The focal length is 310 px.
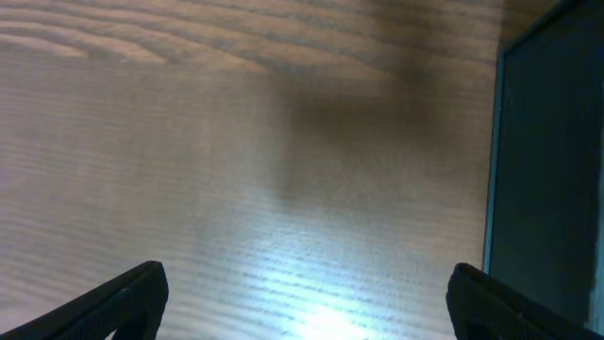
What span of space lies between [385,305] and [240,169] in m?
0.129

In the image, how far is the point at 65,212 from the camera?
217 millimetres

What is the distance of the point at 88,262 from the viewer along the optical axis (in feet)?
0.703

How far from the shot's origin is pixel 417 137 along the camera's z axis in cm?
19.5

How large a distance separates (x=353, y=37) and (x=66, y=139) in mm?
215

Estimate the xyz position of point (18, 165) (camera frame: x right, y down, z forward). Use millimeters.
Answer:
(-209, -3, 222)

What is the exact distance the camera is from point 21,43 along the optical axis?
22.4cm

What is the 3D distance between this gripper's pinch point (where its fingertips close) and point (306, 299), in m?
0.115

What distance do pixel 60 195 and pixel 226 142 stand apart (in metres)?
0.128

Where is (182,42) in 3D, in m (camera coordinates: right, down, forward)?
(-0.085, -0.089, 0.212)

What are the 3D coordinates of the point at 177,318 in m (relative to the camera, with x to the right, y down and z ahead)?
(-0.086, 0.101, 0.207)

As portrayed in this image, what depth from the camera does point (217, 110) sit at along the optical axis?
20.8cm

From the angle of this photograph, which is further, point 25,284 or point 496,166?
point 25,284

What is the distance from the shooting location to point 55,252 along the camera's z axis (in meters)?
0.217

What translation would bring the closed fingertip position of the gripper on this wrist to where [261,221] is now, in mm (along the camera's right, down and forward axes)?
(-27, 0, 108)

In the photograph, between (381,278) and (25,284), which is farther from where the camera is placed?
(25,284)

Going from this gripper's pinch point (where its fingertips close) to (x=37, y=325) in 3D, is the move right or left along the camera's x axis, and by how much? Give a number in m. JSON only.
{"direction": "left", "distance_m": 0.050}

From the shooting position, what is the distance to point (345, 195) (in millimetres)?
198

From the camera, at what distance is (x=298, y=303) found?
0.654 feet

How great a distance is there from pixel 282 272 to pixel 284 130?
9.3cm

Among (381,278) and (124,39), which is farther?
(124,39)

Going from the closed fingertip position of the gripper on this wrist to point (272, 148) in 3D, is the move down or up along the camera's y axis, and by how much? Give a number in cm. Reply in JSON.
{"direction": "up", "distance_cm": 4.8}

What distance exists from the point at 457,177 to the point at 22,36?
12.71 inches

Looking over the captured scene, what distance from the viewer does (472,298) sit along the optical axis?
81mm

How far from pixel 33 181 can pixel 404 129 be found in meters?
0.264
